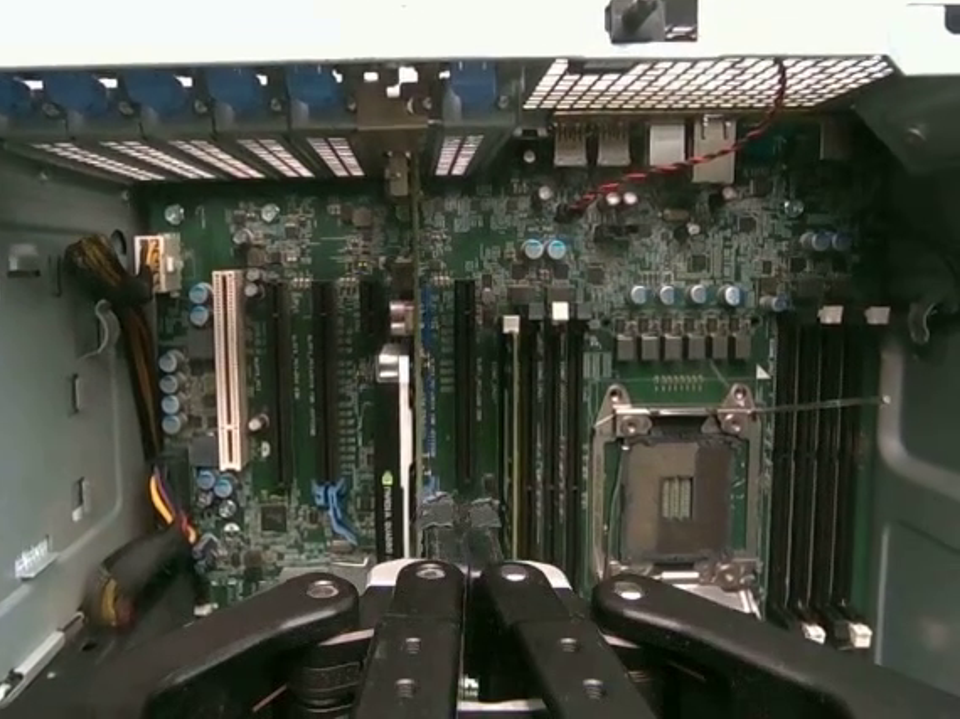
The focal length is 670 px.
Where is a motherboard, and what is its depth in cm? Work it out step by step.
Location: (452, 369)
Edges: (161, 400), (841, 368)
Span in the image = √((841 − 161)² + (400 − 368)²) = 681 px
True span ≈ 30.1 cm
Depth = focal length × true span / span in the image = 670 × 30.1 / 681 = 29.6 cm
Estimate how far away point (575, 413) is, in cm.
29.5
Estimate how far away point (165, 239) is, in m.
0.27
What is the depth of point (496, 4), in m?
0.14
